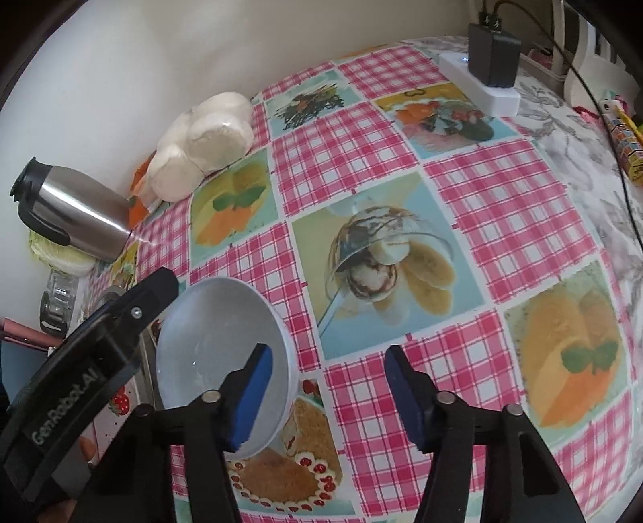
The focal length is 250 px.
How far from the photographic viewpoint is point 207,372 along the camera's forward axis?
161mm

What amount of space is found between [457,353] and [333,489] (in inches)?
5.10

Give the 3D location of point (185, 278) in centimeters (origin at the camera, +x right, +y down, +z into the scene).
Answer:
(-15.2, -0.5, 23.5)

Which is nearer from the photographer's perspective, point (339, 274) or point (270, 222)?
point (339, 274)

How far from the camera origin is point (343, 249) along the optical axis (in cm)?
18.0

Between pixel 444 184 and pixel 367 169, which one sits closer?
pixel 444 184

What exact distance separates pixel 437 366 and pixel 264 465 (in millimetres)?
151

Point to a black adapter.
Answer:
[486, 68]

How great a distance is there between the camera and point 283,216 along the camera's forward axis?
0.21 m

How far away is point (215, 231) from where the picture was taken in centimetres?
23.5

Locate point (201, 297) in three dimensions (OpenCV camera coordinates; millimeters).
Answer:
(-84, 9, 153)

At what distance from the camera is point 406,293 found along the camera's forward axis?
0.513 feet

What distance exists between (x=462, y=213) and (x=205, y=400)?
18.8cm

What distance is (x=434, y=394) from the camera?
7.3cm

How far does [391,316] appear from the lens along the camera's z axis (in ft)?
0.51

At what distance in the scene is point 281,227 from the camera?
8.08 inches

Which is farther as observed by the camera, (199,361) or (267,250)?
(267,250)

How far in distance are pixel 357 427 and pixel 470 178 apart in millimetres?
202
